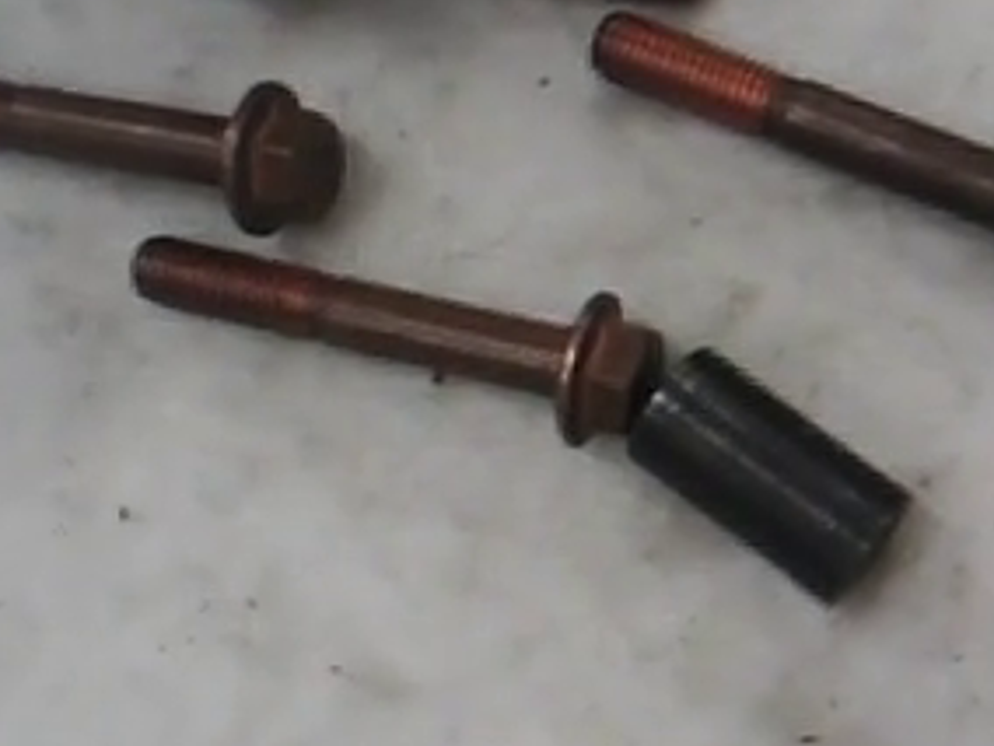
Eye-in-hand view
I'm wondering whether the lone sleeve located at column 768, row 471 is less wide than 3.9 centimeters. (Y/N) Y
